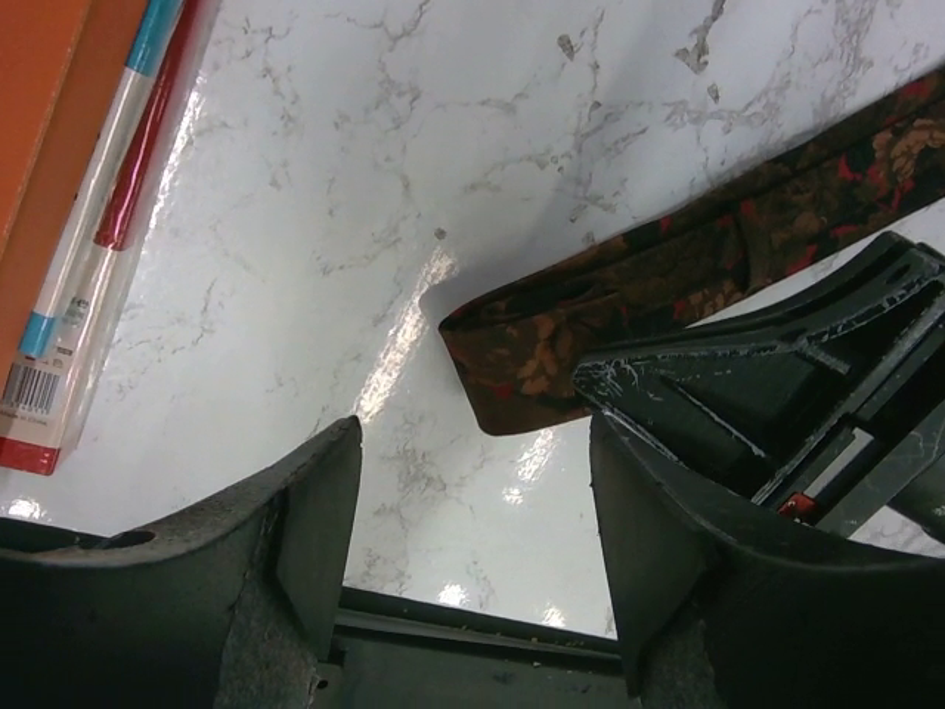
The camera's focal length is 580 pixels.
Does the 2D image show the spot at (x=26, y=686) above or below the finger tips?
Below.
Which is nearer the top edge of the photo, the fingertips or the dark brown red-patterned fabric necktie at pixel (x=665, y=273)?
The dark brown red-patterned fabric necktie at pixel (x=665, y=273).
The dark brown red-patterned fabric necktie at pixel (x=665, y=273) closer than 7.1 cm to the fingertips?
No.
